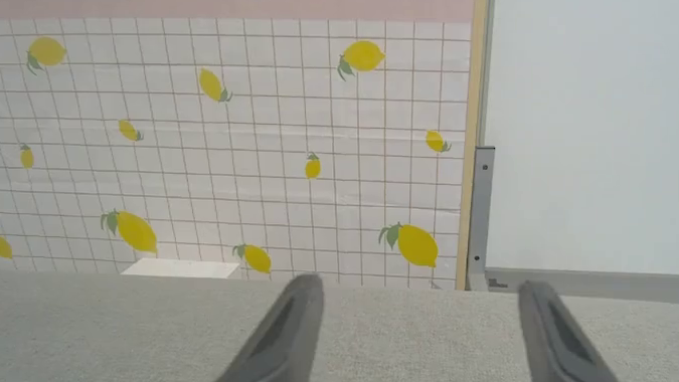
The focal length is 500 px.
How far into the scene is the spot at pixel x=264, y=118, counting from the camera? Roughly 952 mm.
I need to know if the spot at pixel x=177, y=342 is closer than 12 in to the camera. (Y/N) N.
